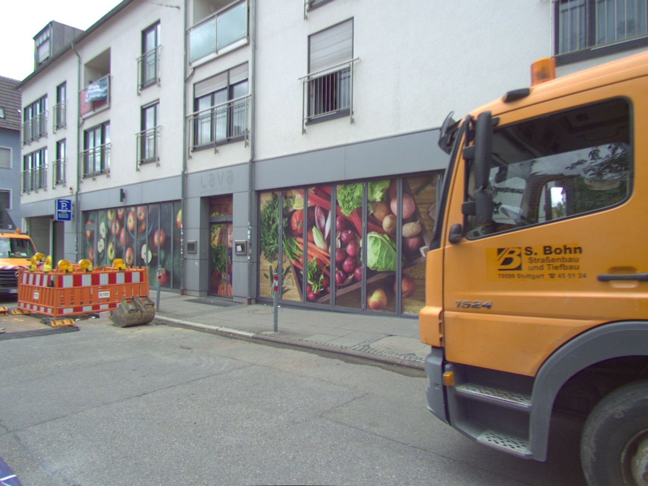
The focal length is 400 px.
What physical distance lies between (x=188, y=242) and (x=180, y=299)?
1749 millimetres

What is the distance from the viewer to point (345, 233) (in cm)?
937

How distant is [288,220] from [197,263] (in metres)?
3.90

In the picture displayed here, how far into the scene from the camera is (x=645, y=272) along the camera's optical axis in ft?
6.91

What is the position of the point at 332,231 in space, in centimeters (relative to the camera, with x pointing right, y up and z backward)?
(18, 26, -952)

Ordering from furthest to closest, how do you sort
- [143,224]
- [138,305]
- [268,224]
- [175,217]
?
1. [143,224]
2. [175,217]
3. [268,224]
4. [138,305]

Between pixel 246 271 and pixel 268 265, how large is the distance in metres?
0.74

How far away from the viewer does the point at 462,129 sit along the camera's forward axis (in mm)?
2898

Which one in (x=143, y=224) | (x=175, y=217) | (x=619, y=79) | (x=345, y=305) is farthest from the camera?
(x=143, y=224)

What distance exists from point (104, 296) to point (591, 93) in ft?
46.6

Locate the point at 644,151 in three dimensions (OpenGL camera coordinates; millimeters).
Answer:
(1599, 446, -2149)

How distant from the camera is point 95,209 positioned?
16.8 meters

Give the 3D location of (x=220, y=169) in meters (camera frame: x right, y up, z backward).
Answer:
(-3.08, 2.11, -11.77)

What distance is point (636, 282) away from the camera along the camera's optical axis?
2135 millimetres

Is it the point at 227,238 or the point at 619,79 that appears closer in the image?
the point at 619,79

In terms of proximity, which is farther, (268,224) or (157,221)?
(157,221)

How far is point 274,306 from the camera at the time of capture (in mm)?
10535

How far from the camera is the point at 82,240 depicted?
1775cm

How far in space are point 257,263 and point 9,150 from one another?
29.5 metres

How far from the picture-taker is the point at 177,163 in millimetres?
13206

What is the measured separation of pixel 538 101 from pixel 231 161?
10.0 metres

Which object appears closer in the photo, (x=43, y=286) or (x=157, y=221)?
(x=43, y=286)

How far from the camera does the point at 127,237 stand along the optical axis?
1543 cm
